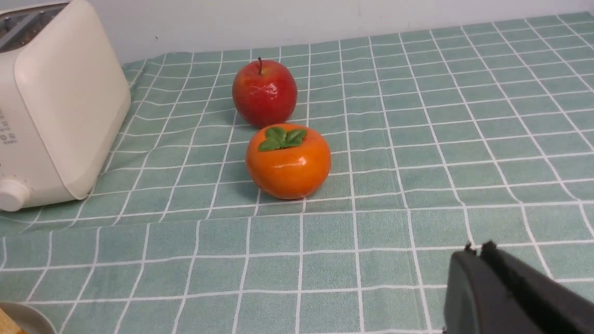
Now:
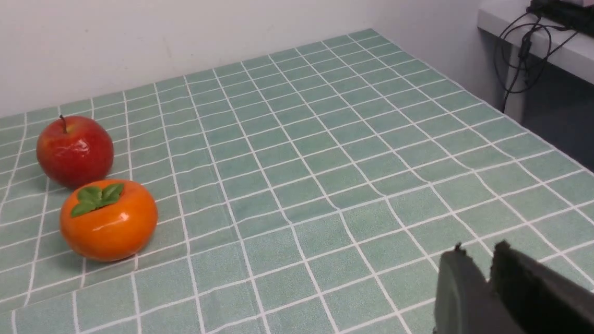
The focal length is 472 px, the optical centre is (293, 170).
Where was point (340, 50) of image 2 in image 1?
[546, 32]
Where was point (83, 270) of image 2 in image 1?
[257, 200]
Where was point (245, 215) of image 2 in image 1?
[413, 186]
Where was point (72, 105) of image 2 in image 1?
[262, 51]
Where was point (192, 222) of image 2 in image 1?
[360, 181]
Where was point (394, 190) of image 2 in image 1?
[591, 196]
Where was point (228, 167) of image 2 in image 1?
[402, 134]
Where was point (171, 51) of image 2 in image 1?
[362, 11]
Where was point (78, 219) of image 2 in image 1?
[264, 154]
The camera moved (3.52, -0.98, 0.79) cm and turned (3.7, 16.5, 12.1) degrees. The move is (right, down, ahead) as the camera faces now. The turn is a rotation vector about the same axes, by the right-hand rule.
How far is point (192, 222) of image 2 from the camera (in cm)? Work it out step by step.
Same point in image 1: (360, 181)
Lens distortion: small
Corrected for the turn = (360, 181) rotated by (-3.7, -16.5, -12.1) degrees = (228, 212)
Shift in x = 228 - 192 = 36 px
Pixels from centre = 228 - 293 = -65 px
Depth = (focal length × move right - pixels from centre × move ahead) / shift = (472 × 3.52 - (-65) × 0.79) / 36 = (1661.44 - (-51.35)) / 36 = 1712.79 / 36 = 47.6 cm
